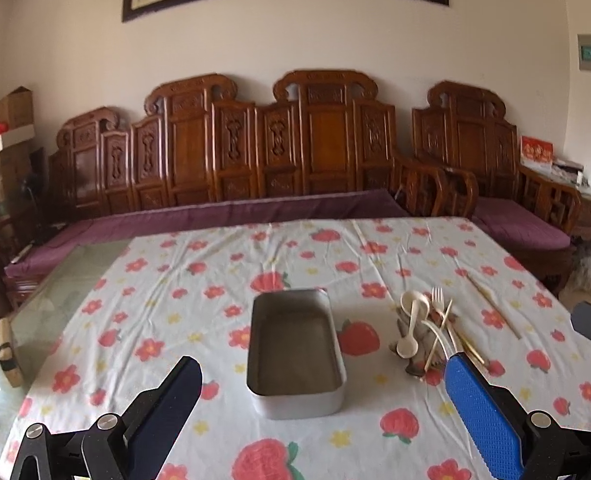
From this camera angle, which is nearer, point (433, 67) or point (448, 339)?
point (448, 339)

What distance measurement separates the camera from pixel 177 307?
549 mm

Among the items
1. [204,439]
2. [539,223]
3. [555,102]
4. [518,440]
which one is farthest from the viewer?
[555,102]

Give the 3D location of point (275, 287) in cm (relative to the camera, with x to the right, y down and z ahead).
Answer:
(-3.9, 9.5, 59.3)

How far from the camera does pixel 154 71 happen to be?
1335 mm

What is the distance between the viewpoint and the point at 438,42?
4.135ft

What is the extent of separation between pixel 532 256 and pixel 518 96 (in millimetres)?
1103

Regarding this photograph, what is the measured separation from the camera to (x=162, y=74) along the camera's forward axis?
1347 mm

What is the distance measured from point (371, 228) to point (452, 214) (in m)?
0.495

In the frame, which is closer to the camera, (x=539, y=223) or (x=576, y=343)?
(x=576, y=343)

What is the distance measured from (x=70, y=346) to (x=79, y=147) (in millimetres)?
1526

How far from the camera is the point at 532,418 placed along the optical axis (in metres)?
0.054

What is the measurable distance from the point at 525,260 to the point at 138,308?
1321mm

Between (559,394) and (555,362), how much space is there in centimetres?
7.3

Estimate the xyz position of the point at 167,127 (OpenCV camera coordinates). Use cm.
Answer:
(-67.8, -60.1, 141.4)

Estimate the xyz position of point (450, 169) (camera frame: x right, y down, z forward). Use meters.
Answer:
(0.589, -0.290, 1.036)

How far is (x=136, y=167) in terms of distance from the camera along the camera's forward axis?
1.458m

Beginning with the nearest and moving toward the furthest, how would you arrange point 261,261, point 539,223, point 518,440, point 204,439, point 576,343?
point 518,440 < point 204,439 < point 576,343 < point 261,261 < point 539,223

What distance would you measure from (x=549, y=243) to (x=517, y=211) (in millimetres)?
325

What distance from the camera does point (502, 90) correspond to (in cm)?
132.2

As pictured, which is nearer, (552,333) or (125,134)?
(552,333)

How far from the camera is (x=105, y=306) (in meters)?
0.558

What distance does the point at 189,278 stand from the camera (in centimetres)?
64.2
